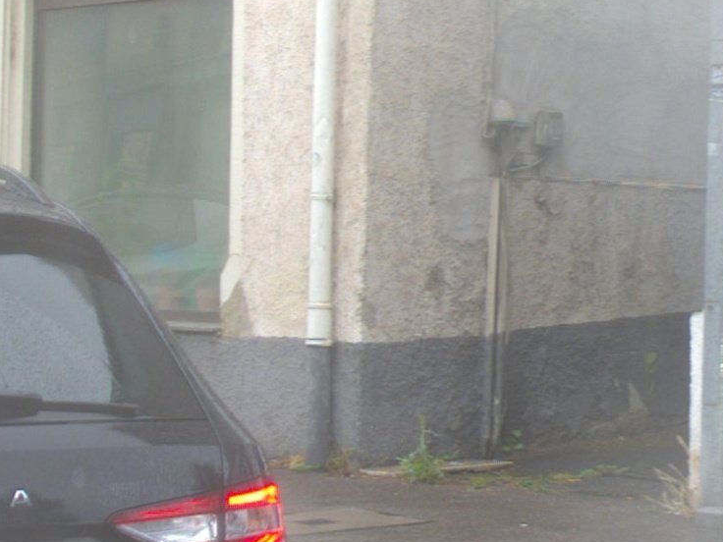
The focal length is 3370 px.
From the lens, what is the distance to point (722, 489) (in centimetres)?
1351

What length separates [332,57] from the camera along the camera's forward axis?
15857 mm

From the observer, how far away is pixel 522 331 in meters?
16.1

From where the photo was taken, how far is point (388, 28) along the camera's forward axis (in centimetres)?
1551

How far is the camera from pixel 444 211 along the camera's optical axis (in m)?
15.7

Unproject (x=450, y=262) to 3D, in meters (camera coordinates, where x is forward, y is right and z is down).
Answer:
(15.76, 0.42, -0.04)

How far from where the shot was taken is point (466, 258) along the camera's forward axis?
15.8 metres

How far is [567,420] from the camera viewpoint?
53.7ft

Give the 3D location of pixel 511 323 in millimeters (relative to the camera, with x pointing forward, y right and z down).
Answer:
(16034, 714, 251)

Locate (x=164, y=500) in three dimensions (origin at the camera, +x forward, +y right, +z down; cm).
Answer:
(533, -31, 36)

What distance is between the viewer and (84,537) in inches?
209

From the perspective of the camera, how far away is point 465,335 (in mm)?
15797
